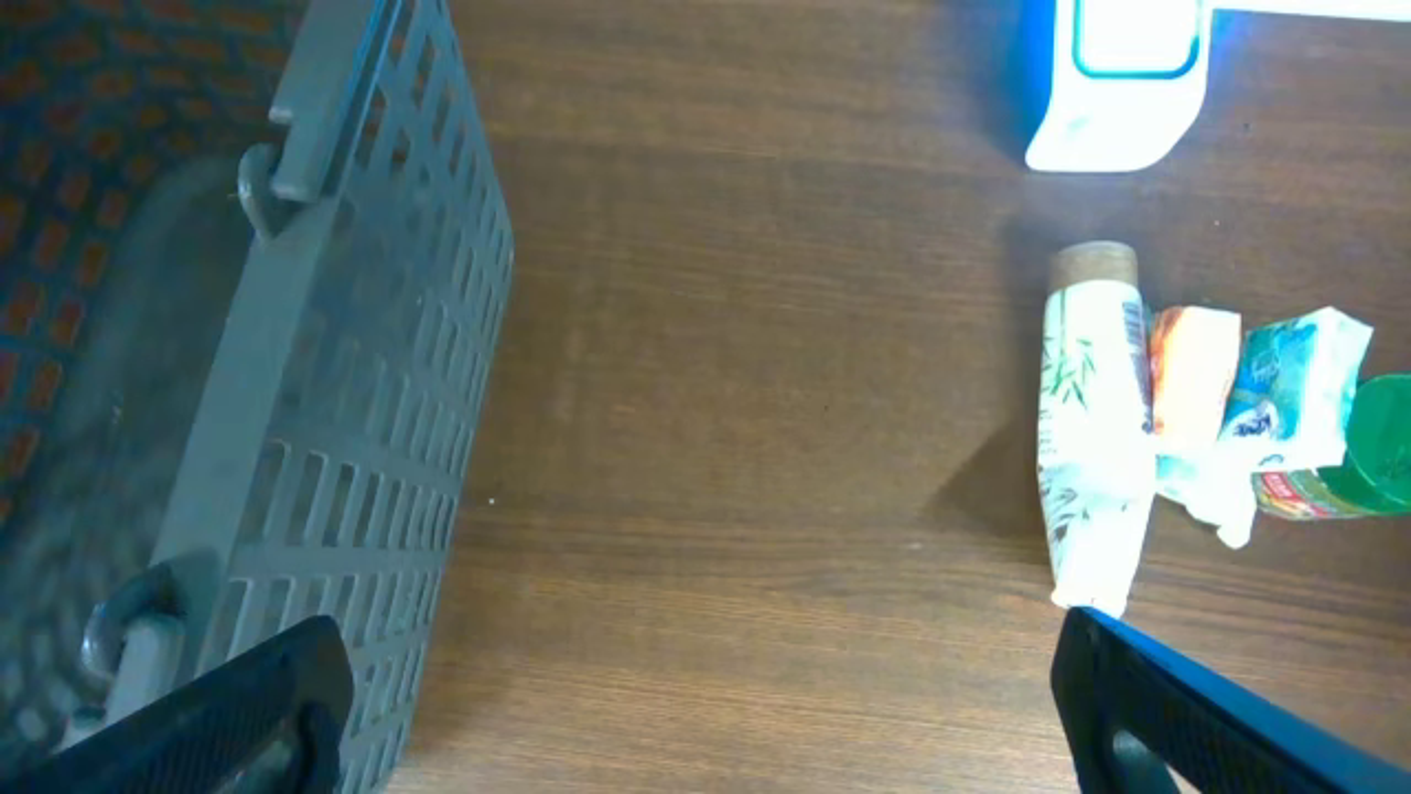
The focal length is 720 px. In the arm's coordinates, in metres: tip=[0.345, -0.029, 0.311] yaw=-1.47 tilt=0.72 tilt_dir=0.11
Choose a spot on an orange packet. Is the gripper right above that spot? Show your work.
Orange packet: pixel (1193, 362)
Spot straight below the gripper: (706, 604)
Offset right in the picture ≈ 0.247 m
Offset up in the picture ≈ 0.122 m
Picture right, in the arm's axes = (cos(yaw), sin(yaw)) = (cos(-1.47), sin(-1.47)) = (0.101, -0.995)
Picture up, in the arm's axes = (-sin(yaw), cos(yaw)) = (0.995, 0.101)
Move = offset right × picture right + offset up × picture up = 0.247 × (0.101, -0.995) + 0.122 × (0.995, 0.101) = (0.146, -0.233) m
New position = tip + move = (0.345, -0.029) + (0.146, -0.233) = (0.491, -0.262) m
Distance to move = √(0.146² + (-0.233)²) = 0.275 m
Lined up (within 0.02 m)? 0.275 ≥ 0.02, so no
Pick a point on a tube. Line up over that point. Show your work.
Tube: pixel (1096, 431)
Spot straight below the gripper: (706, 604)
Offset right in the picture ≈ 0.212 m
Offset up in the picture ≈ 0.093 m
Picture right, in the arm's axes = (cos(yaw), sin(yaw)) = (cos(-1.47), sin(-1.47)) = (0.101, -0.995)
Picture up, in the arm's axes = (-sin(yaw), cos(yaw)) = (0.995, 0.101)
Move = offset right × picture right + offset up × picture up = 0.212 × (0.101, -0.995) + 0.093 × (0.995, 0.101) = (0.114, -0.202) m
New position = tip + move = (0.345, -0.029) + (0.114, -0.202) = (0.459, -0.231) m
Distance to move = √(0.114² + (-0.202)²) = 0.232 m
Lined up already (within 0.02 m)? 0.232 ≥ 0.02, so no
